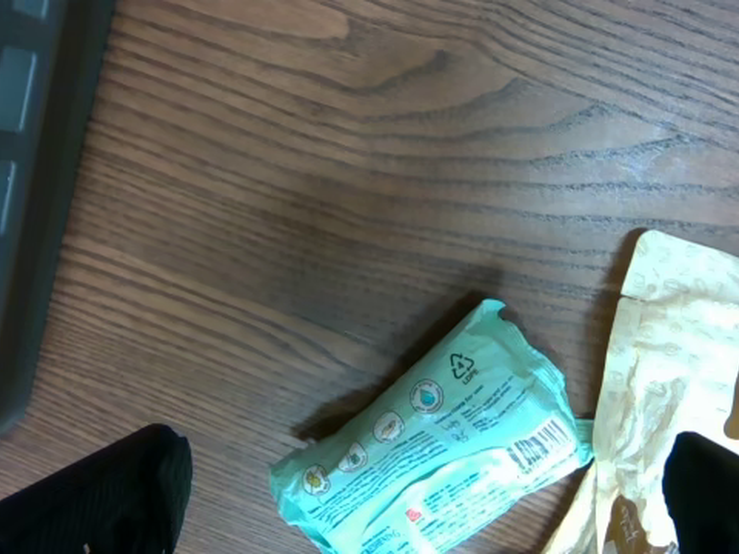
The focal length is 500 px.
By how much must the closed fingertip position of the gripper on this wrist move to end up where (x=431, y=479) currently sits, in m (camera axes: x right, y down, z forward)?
(0.016, 0.047, 0.103)

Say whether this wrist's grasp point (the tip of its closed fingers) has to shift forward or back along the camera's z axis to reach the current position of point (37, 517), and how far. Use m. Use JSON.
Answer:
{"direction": "back", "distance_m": 0.028}

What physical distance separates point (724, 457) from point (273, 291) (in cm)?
17.7

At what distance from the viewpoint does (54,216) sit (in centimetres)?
22.4

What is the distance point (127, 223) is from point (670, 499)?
8.78 inches

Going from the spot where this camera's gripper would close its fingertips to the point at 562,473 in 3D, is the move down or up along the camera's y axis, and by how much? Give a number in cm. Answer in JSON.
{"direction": "down", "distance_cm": 4.5}

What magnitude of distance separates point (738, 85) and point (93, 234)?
10.55 inches

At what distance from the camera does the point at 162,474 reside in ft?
0.302

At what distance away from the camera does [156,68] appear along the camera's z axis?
21.2 centimetres

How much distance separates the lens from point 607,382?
0.179m

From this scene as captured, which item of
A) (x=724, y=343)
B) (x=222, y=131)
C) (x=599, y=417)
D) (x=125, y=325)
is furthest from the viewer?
(x=125, y=325)

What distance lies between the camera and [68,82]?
20.0cm

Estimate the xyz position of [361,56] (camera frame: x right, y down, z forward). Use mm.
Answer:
(-3, -85, 194)

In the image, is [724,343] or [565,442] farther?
[565,442]

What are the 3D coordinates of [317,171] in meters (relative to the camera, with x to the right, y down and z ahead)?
(-0.020, -0.043, 0.206)

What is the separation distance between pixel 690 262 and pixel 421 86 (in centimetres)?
12.1

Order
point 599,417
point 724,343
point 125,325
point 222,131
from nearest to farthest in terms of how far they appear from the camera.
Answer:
point 724,343 → point 599,417 → point 222,131 → point 125,325

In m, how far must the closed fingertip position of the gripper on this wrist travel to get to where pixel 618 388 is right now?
0.117

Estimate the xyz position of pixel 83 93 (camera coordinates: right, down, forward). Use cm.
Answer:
(-11.4, -7.4, 21.3)

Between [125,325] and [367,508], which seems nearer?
[367,508]

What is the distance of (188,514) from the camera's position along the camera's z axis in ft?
0.834

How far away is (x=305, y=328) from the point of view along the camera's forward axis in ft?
0.726

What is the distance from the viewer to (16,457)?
267mm

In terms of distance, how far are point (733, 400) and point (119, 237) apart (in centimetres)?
25.1

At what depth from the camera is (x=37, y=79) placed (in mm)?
176

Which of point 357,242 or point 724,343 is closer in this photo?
point 724,343

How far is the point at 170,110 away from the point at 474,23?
127 millimetres
